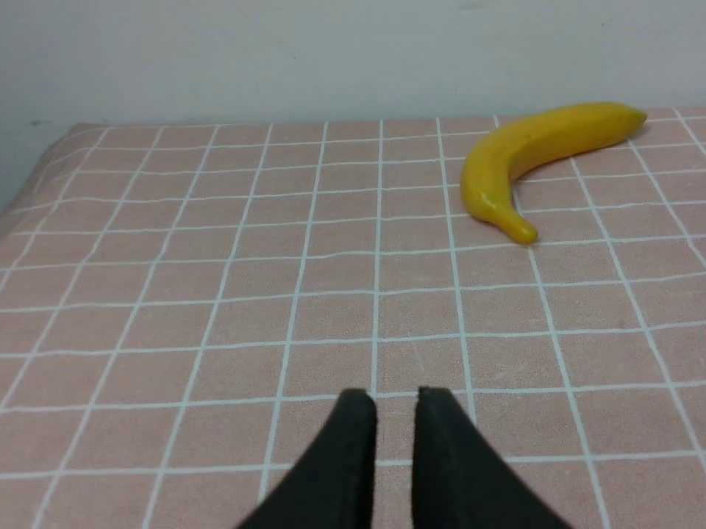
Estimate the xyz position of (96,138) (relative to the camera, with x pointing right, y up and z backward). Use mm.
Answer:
(-211, 104, -562)

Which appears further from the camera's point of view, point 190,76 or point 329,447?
point 190,76

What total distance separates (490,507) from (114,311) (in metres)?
0.342

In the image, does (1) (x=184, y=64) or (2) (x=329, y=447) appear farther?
(1) (x=184, y=64)

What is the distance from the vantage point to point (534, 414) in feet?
0.981

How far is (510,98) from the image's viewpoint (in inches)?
21.07

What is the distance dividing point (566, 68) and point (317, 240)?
253 millimetres

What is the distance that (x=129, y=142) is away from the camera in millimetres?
551

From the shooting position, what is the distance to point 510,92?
0.531 metres

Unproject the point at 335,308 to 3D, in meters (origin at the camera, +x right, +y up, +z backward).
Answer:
(-0.010, -0.024, -0.368)

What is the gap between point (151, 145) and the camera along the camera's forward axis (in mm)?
543

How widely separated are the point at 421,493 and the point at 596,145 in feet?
1.374

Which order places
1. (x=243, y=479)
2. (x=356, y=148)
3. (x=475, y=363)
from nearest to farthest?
(x=243, y=479) → (x=475, y=363) → (x=356, y=148)

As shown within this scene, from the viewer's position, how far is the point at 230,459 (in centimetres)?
29.7

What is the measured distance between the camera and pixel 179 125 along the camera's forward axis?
572mm

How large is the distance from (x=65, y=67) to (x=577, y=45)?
15.99 inches

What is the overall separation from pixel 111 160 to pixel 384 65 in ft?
0.741

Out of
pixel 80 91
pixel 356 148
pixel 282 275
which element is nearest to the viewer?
pixel 282 275

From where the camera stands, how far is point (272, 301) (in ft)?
1.238

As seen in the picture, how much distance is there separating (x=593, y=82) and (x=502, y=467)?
19.51 inches

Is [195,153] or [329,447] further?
[195,153]

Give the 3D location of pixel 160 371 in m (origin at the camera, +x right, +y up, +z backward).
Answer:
(-0.098, -0.055, -0.344)

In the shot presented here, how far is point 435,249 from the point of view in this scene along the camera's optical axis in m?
0.400
